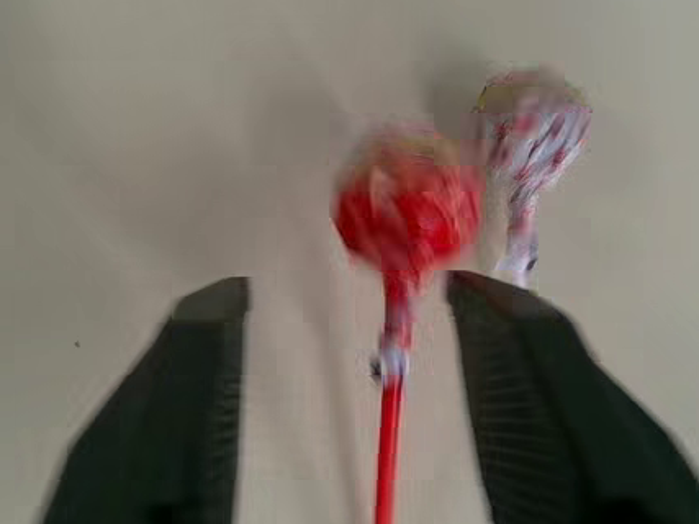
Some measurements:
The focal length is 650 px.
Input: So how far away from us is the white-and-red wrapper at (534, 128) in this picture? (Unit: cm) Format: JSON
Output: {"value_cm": 13}
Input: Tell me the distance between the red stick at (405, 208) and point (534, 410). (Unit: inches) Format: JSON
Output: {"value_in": 2}
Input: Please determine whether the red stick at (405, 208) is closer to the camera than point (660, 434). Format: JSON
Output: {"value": false}
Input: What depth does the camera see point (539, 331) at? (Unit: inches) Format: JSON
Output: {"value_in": 3}
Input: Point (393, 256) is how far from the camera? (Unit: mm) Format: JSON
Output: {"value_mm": 107}
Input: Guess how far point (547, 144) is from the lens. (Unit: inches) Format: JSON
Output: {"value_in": 5}
